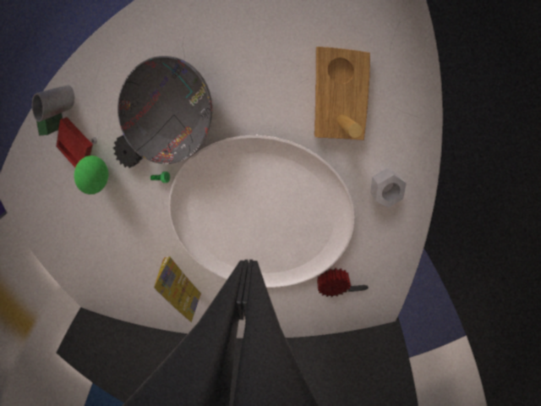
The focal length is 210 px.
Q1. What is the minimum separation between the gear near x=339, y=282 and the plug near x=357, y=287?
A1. 0.6 cm

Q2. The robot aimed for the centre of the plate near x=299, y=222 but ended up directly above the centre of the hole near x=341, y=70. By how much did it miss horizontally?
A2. 21.0 cm

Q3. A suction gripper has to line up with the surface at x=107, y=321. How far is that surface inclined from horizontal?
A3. 89 deg

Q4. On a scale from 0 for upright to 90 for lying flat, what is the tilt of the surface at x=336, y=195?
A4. 70 deg

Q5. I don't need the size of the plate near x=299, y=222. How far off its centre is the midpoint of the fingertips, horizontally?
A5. 7.5 cm

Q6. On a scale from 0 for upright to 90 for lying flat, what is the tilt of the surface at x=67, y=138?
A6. 90 deg

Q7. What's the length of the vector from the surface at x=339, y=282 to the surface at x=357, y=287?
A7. 6.0 cm

